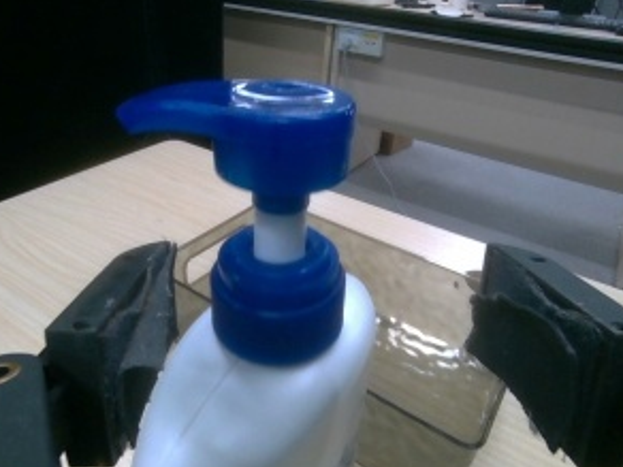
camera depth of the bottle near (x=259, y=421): 114 mm
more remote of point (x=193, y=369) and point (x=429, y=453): point (x=429, y=453)
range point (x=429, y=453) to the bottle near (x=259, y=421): 192 mm
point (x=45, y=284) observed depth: 439 mm
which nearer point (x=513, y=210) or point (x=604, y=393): point (x=604, y=393)
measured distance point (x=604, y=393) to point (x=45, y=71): 1549 mm
